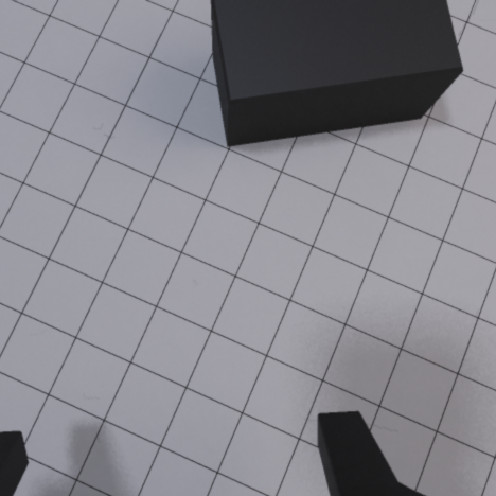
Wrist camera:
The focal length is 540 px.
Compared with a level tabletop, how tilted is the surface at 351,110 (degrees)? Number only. 90
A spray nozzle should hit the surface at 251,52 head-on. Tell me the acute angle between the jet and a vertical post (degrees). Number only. 0
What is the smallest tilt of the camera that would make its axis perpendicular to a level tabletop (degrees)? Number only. 10
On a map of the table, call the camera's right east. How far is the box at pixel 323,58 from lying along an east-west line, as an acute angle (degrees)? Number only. 9
